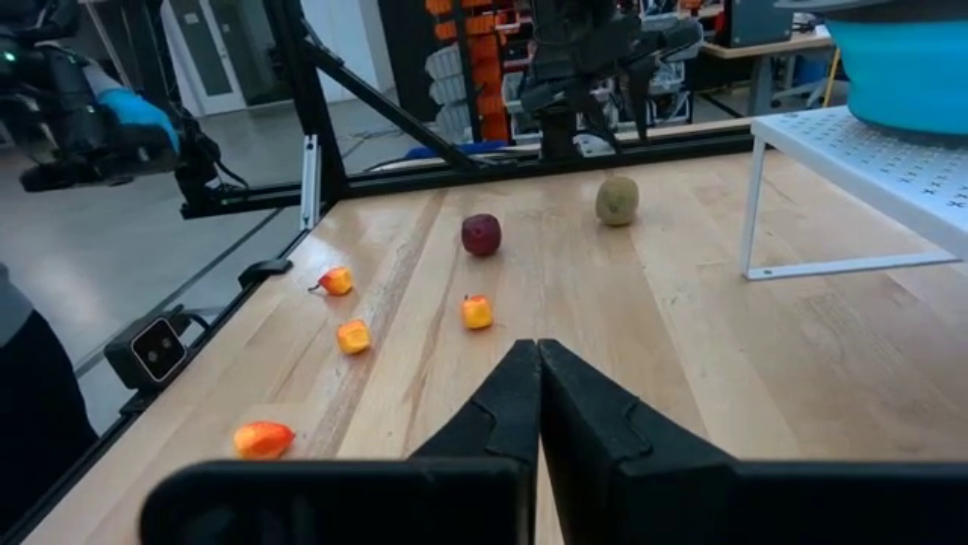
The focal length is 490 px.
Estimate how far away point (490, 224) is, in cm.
52.3
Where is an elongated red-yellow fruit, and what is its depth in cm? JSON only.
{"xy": [263, 438], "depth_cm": 31.6}
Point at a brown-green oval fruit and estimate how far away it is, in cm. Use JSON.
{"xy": [616, 202], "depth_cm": 53.7}
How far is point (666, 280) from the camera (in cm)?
44.4
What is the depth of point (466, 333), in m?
0.42
